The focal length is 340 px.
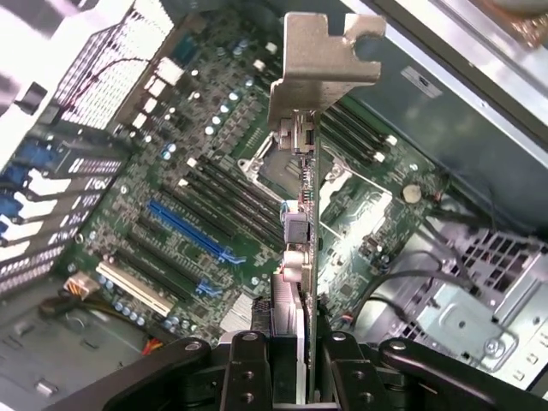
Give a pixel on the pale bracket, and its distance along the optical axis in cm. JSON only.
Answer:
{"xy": [321, 60], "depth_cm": 8.4}

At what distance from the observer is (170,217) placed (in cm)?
33.8

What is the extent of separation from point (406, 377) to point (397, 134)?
0.959 ft

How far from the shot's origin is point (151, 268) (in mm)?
353

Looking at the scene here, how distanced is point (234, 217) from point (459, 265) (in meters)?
0.244

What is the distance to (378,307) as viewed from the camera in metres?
0.379

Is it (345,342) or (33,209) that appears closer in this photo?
(345,342)

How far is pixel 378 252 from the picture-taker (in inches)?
14.08

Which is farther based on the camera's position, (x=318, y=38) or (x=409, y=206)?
(x=409, y=206)

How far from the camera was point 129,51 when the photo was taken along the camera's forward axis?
0.329 meters

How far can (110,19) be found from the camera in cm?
19.9

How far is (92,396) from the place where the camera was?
76mm

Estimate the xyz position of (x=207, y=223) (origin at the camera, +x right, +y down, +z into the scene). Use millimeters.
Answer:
(-66, 15, 339)

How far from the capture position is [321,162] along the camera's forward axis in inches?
13.59

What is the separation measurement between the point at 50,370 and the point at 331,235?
0.884 feet

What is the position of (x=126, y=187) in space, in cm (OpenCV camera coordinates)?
(-15.1, -2.3, 34.4)

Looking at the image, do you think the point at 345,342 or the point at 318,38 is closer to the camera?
the point at 318,38

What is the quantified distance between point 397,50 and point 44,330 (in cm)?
34.6
